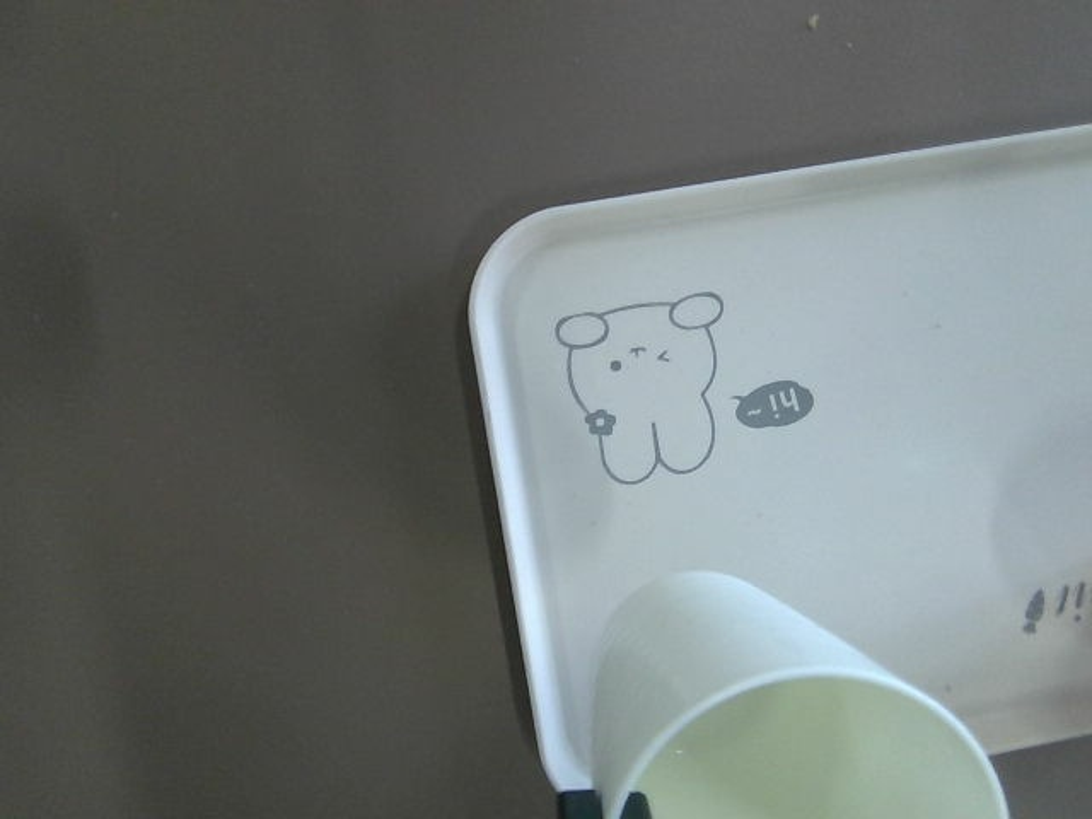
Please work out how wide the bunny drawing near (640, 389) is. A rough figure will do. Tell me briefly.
5 cm wide.
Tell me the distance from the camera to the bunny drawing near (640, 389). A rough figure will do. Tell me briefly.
About 28 cm.
